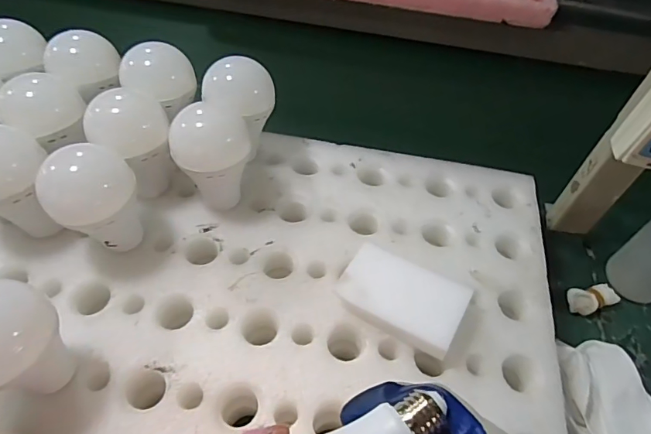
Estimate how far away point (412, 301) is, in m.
0.355
